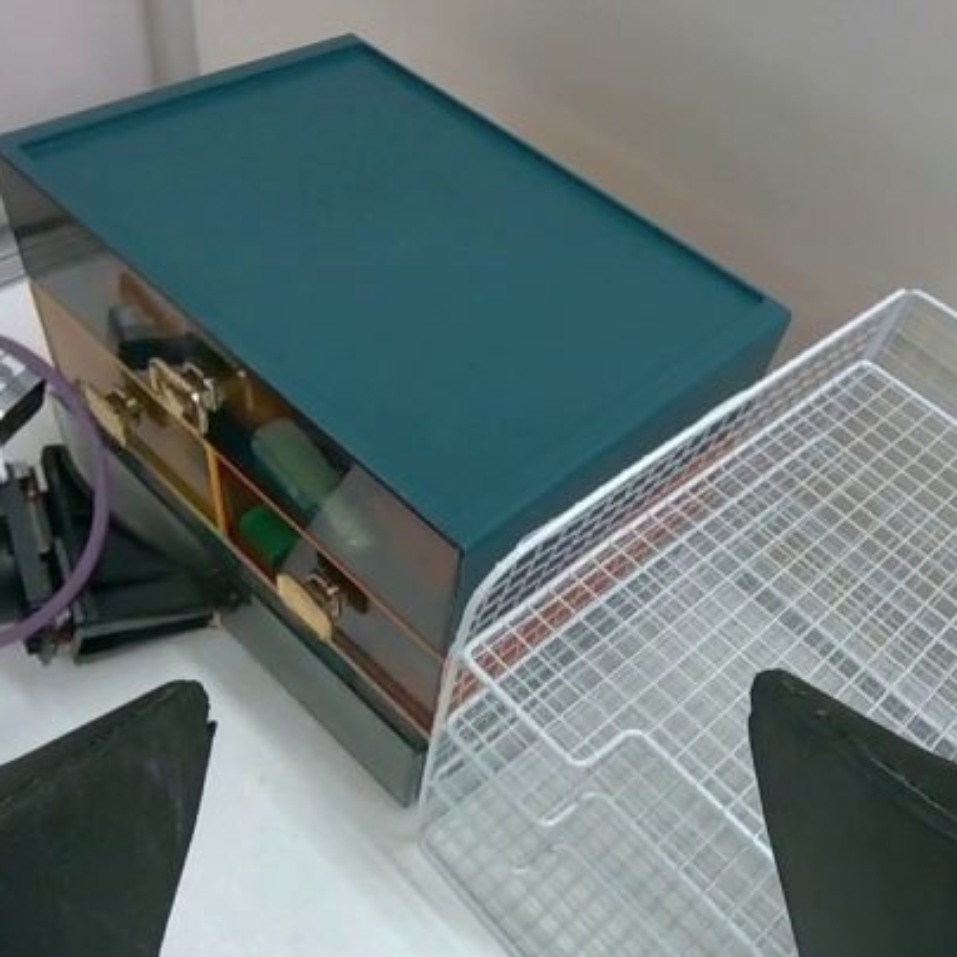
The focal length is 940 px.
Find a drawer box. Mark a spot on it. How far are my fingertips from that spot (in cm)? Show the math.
Where the fingertips would meet: pixel (478, 696), depth ≈ 14.9 cm
Drawer box: pixel (373, 332), depth ≈ 40.2 cm
Ahead = object depth - fingertip depth = 40.2 - 14.9 = 25.3 cm
Right of the fingertips ≈ -5.4 cm
Down from the fingertips ≈ -12.3 cm
Straight-line distance = sqrt(ahead^2 + right^2 + down^2) = sqrt(25.3^2 + (-5.4)^2 + (-12.3)^2) = 28.6 cm
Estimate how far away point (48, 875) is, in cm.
9.8
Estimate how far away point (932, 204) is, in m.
0.464
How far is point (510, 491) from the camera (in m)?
0.357
